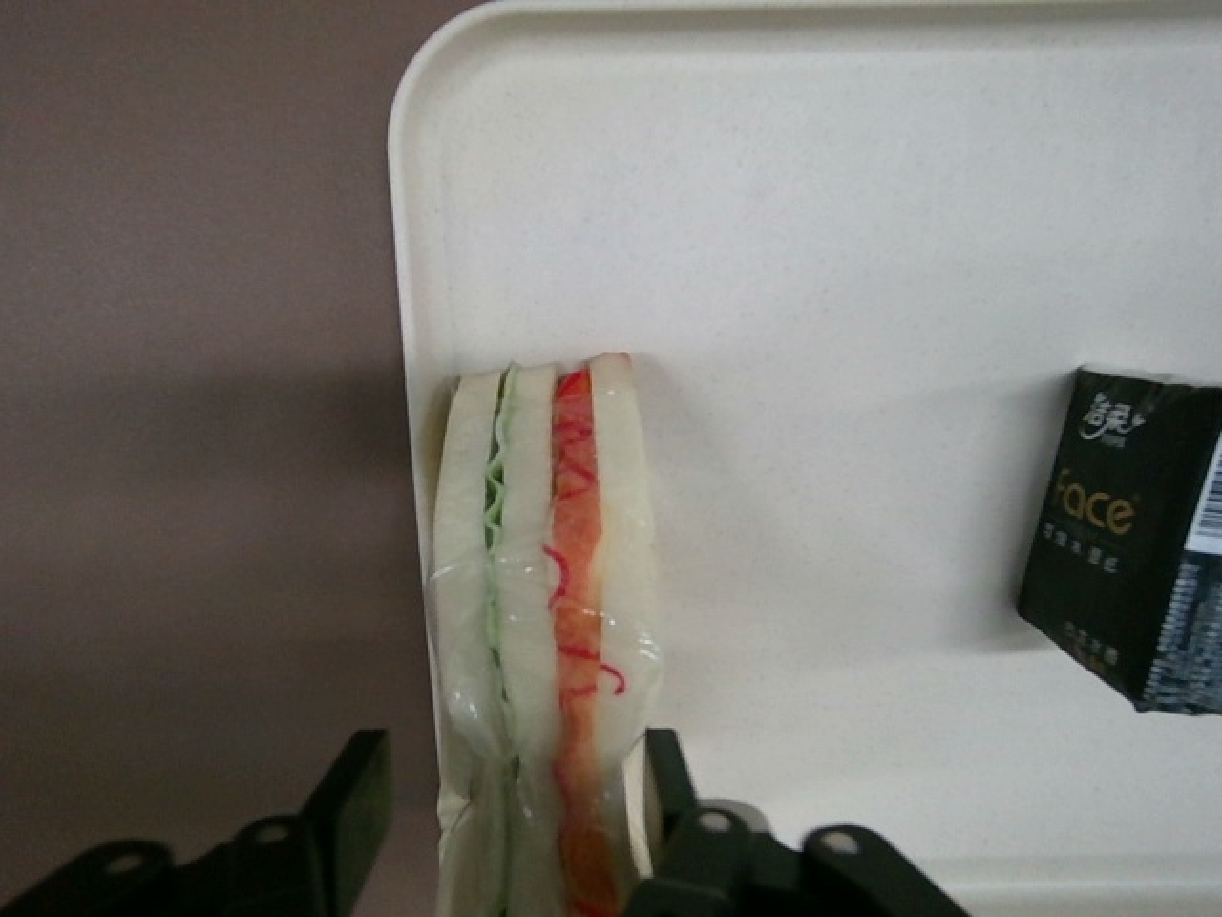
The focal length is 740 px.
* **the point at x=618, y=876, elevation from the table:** 8.6 centimeters.
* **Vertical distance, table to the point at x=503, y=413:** 3.5 centimeters.
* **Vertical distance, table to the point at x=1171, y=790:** 0.0 centimeters.
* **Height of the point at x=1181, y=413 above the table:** 4.8 centimeters.
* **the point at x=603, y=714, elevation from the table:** 7.5 centimeters.
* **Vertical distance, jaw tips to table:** 5.8 centimeters.
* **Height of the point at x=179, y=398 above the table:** 0.0 centimeters.
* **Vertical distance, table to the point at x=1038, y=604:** 1.6 centimeters.
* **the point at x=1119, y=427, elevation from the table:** 3.1 centimeters.
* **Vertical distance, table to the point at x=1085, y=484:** 2.4 centimeters.
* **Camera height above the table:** 20.6 centimeters.
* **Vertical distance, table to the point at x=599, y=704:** 7.5 centimeters.
